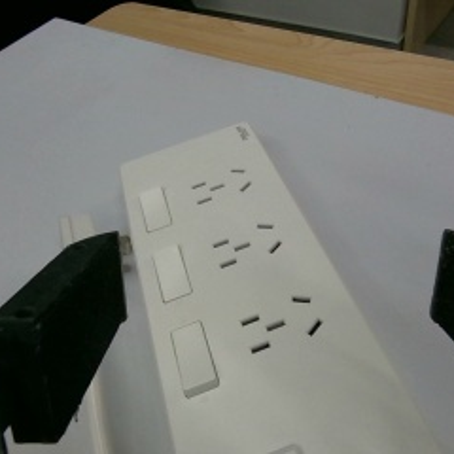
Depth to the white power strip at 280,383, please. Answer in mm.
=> 154
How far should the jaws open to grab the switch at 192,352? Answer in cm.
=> 1.3
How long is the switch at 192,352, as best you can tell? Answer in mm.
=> 28
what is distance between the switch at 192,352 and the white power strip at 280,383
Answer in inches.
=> 1.5
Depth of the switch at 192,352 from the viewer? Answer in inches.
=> 6.5
